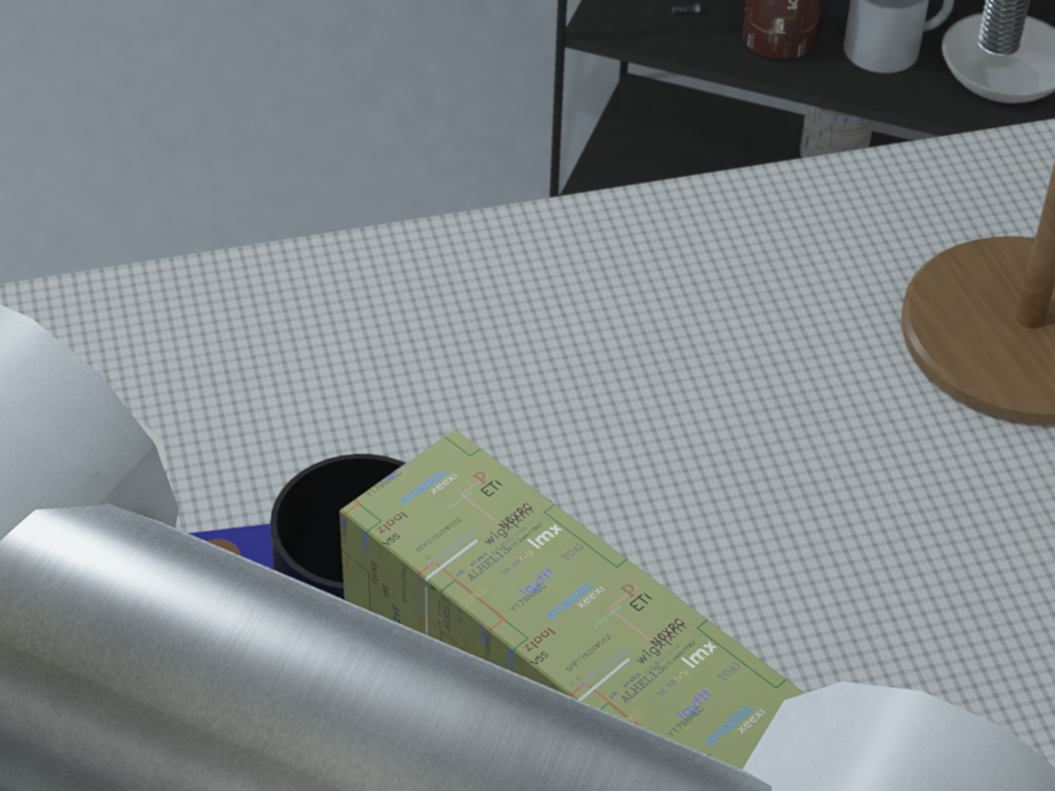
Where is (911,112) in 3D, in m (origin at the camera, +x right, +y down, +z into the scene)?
(0.397, -0.293, 2.380)

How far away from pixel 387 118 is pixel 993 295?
4.946 feet

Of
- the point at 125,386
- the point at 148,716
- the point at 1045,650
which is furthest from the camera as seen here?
the point at 125,386

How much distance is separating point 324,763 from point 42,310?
2.607 ft

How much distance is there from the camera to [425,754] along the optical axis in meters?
0.581

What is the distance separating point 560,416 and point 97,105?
5.280 ft

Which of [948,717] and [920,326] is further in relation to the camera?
[920,326]

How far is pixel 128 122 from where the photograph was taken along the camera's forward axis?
2.734 m

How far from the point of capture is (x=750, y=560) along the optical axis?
3.976 ft

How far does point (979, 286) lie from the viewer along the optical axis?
1.340 meters

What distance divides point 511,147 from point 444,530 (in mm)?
1920

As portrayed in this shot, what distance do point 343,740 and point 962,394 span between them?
0.768 m

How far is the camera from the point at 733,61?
2430mm

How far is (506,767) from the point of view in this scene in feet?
1.911

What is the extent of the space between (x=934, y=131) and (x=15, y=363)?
73.33 inches

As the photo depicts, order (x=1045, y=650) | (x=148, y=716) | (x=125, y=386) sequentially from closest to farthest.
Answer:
(x=148, y=716)
(x=1045, y=650)
(x=125, y=386)

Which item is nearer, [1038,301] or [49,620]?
[49,620]

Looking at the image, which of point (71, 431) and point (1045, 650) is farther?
point (1045, 650)

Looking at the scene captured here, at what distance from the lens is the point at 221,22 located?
2871 millimetres

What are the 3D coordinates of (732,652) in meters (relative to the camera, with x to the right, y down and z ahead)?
(0.071, 0.089, 0.796)

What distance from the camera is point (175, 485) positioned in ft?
4.062

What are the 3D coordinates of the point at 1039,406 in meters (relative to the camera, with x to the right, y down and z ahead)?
(0.284, 0.006, 1.275)

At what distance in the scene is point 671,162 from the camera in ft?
8.819
